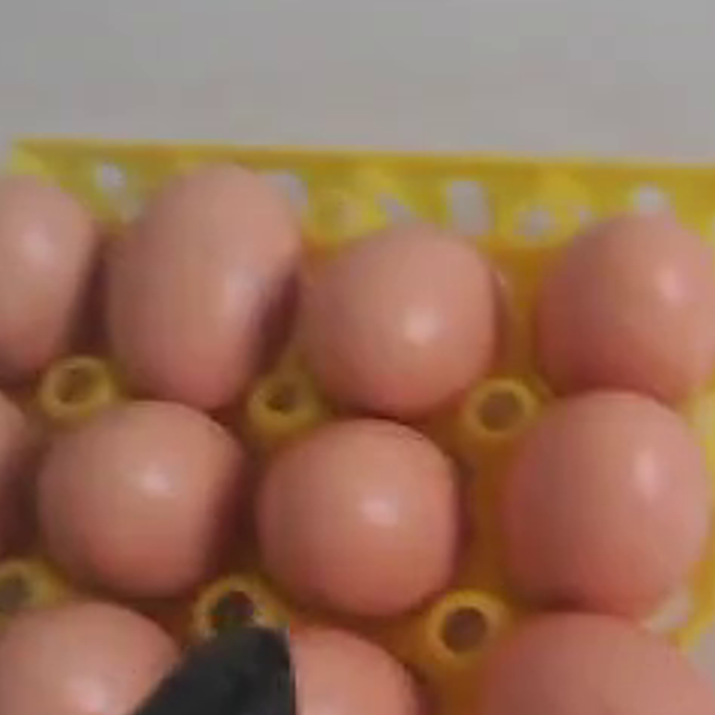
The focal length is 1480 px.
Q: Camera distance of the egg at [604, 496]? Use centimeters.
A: 28.4
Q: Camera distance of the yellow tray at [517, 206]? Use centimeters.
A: 35.1
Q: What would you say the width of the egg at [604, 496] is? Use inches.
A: 1.7
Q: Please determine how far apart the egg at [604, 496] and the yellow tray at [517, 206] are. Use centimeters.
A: 9.2
